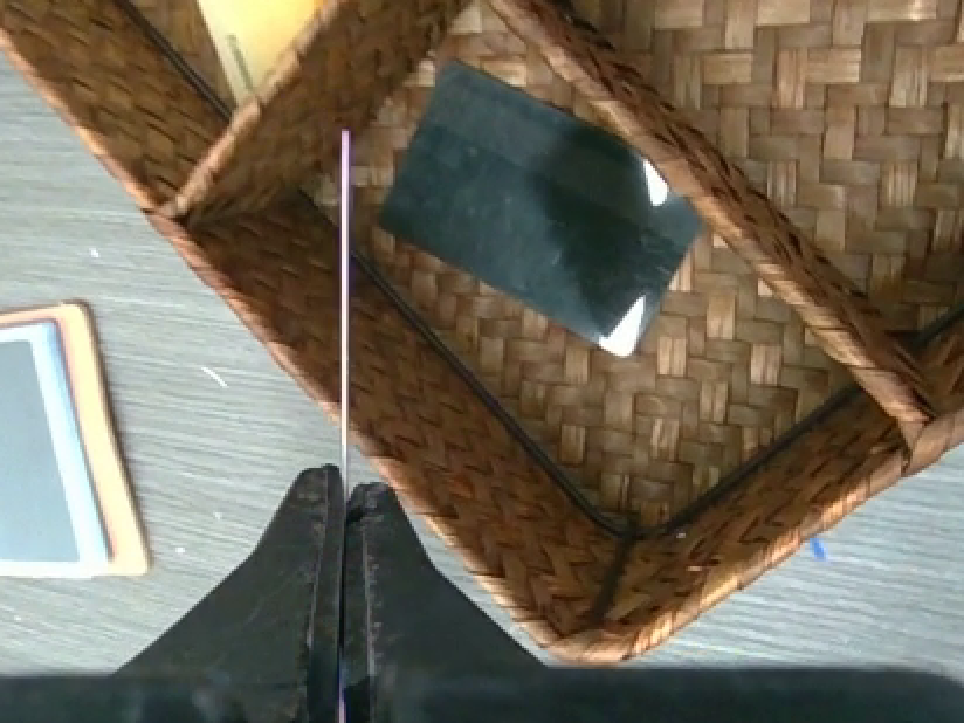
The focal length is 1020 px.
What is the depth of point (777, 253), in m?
0.210
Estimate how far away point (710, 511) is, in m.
0.285
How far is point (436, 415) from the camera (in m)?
0.282
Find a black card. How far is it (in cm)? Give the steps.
Pixel: (527, 197)
Edge pixels: (415, 138), (671, 275)
Span in pixels = √((671 - 415)² + (275 - 138)²) = 290 px
Real span ≈ 8.3 cm
Depth = focal length · real span / span in pixels = 1020 · 8.3 / 290 = 29.2 cm
